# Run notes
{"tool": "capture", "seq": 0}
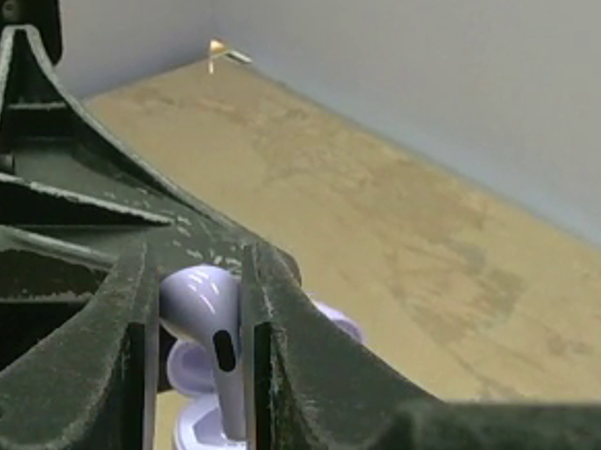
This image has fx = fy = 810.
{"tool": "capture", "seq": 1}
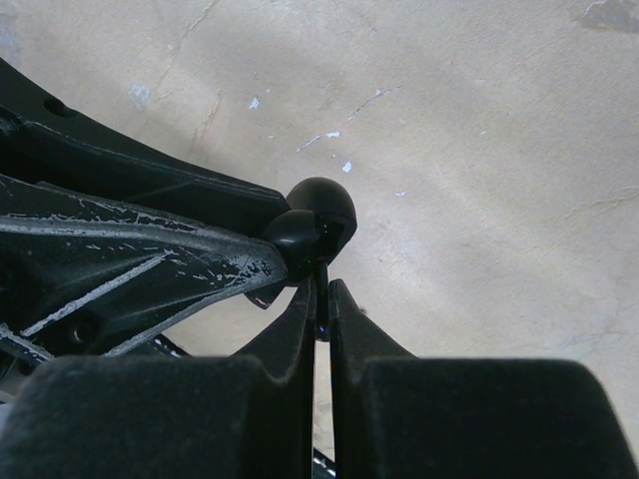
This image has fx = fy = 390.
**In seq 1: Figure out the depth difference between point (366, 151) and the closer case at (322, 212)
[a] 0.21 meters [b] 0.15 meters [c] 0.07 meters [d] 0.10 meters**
d

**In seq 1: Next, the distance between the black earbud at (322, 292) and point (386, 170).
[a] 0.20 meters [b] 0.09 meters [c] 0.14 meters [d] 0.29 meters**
c

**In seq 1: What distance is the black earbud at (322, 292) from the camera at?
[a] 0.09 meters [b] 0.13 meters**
b

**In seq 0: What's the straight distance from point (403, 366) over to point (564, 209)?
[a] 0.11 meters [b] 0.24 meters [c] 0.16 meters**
b

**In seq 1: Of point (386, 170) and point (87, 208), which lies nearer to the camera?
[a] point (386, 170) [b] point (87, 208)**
b

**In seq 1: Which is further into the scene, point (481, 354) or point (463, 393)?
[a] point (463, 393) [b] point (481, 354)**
b

